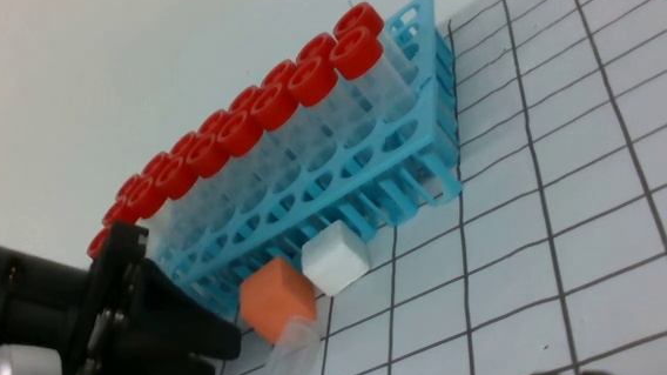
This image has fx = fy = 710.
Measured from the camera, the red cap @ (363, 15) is 0.416 m away.
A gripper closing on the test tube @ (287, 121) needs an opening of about 0.026 m.
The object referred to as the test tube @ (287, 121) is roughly 0.059 m long.
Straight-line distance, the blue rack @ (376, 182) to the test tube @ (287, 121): 0.068 m.
